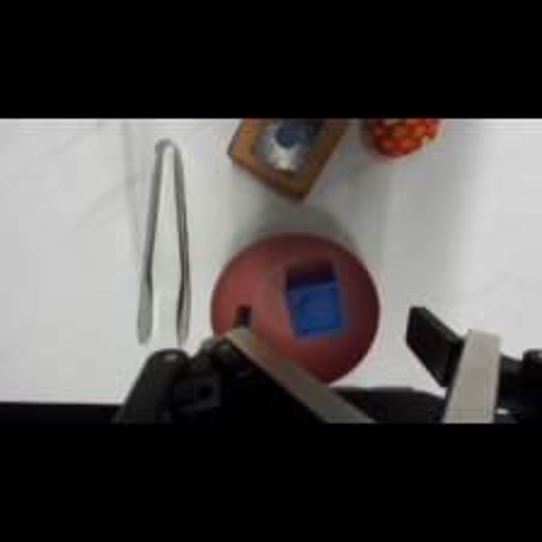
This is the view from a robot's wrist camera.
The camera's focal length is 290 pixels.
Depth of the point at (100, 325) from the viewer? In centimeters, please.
That's 37.1 cm.
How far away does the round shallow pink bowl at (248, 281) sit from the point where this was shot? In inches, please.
13.3 in or so.
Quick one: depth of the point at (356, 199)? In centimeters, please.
I'd say 32.7 cm.
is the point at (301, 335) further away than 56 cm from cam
No.
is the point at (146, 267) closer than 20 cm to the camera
No.
